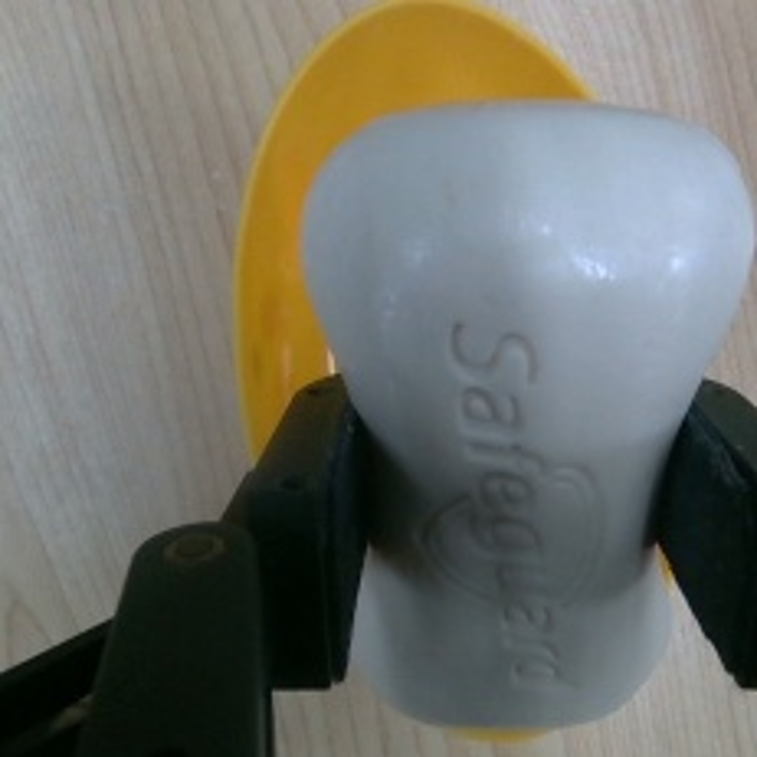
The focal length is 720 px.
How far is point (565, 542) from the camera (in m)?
0.085
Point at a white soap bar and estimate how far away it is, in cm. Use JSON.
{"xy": [529, 231], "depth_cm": 7.1}
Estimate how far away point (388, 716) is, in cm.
18.9
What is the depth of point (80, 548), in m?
0.179
